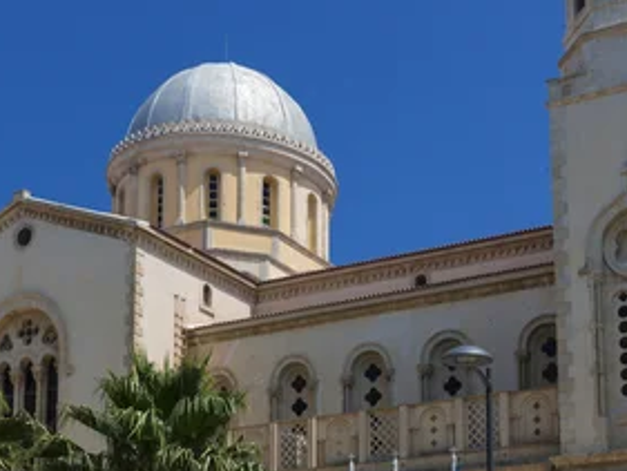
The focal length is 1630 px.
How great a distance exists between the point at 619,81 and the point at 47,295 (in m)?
14.9

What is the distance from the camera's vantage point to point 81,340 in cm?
3845

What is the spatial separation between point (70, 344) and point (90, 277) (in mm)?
1660

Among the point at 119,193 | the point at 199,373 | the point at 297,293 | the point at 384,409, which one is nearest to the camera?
the point at 199,373

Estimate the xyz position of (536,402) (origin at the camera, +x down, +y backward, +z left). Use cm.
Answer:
(329, -3257, -439)

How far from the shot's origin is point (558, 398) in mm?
31732

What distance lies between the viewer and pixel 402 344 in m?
36.4

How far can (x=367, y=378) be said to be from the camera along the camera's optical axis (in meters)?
37.2

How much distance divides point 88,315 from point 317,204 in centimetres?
1220

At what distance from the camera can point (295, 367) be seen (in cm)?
3799

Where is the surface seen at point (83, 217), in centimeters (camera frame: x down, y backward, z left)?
(-42, -3897, 550)

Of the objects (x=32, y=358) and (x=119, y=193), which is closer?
(x=32, y=358)

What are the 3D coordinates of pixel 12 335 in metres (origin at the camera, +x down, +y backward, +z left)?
(2.49, -40.37, 7.47)

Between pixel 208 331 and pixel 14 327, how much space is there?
510 cm

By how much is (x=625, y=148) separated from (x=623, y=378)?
4.51 metres

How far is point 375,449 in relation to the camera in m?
34.4

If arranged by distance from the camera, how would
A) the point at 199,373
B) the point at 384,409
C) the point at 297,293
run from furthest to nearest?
1. the point at 297,293
2. the point at 384,409
3. the point at 199,373

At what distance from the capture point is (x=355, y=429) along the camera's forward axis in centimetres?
3477

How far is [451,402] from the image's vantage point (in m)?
33.5

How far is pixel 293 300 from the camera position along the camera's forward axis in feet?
135

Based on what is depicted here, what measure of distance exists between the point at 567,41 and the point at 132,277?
11.3 metres

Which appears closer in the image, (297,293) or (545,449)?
(545,449)

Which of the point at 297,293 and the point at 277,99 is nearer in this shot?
the point at 297,293
